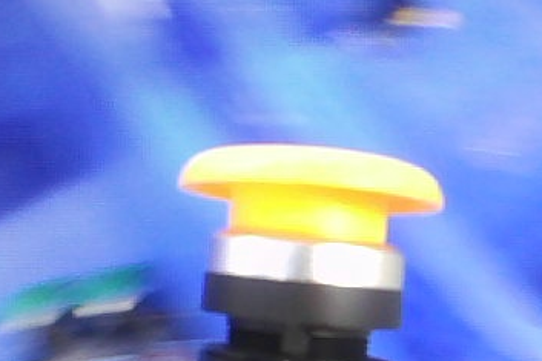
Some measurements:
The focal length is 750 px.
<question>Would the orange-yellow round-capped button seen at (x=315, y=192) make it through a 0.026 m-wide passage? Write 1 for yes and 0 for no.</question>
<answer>1</answer>
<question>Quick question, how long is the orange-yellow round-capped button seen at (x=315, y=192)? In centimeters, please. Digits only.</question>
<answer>3.6</answer>
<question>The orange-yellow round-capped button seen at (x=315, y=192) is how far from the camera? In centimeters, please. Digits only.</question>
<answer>9.6</answer>
